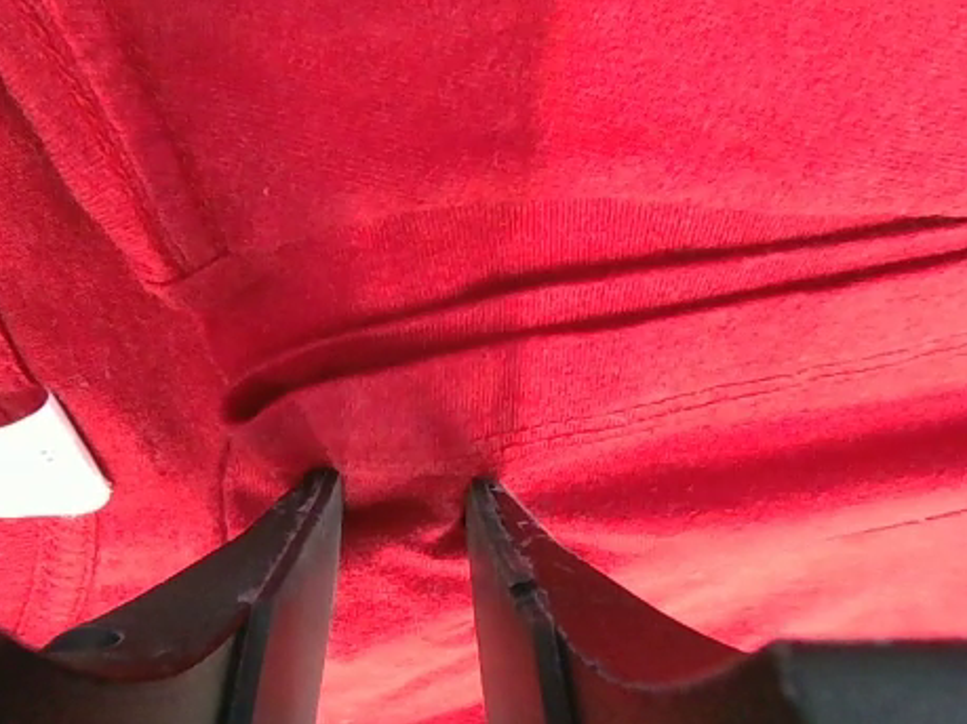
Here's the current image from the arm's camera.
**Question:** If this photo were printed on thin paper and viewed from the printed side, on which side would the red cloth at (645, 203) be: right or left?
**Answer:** right

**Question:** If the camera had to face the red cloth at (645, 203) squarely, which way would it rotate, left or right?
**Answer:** right

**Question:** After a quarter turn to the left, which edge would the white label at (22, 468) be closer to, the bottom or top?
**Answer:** bottom

